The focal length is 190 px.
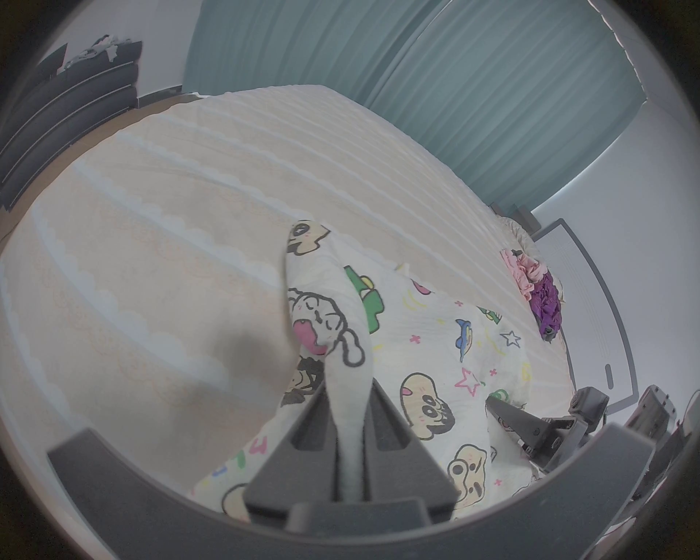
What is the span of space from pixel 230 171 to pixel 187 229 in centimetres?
9.0

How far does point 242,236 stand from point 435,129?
61.37 inches

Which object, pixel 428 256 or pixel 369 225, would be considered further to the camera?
pixel 428 256

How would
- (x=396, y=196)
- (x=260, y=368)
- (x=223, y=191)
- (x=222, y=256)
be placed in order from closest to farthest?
(x=260, y=368) < (x=222, y=256) < (x=223, y=191) < (x=396, y=196)

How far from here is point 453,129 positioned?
3.340 ft

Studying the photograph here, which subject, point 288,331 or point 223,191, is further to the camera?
point 223,191

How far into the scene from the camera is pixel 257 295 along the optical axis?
124 millimetres

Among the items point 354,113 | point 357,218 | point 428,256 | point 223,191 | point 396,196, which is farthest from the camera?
point 354,113

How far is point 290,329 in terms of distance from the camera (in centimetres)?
12.5

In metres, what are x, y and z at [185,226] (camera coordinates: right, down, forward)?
(-0.129, -0.043, 0.117)

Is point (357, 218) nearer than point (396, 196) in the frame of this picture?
Yes

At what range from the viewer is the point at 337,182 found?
9.61 inches

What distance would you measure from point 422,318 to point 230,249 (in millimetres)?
158

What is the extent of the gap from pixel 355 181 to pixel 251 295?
235 millimetres

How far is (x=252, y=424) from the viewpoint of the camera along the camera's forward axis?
84 mm

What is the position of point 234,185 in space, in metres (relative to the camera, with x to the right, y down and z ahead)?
(-0.115, -0.096, 0.159)

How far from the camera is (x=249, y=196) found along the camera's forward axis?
16.2cm

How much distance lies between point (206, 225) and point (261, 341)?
0.340ft

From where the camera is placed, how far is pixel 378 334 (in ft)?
0.399

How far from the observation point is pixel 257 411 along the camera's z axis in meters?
0.090

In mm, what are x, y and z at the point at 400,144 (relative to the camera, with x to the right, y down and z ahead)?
(194, -512, 607)

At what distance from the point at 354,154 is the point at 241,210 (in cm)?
28.1

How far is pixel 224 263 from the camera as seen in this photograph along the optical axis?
0.122 metres
